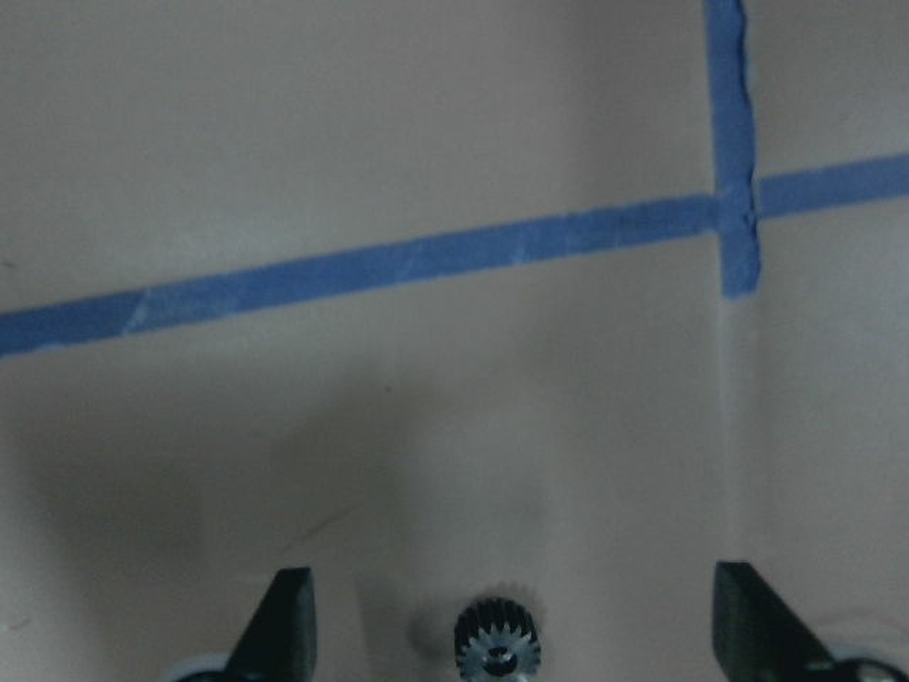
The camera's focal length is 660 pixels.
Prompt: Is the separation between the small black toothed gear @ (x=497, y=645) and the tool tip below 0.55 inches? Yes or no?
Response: no

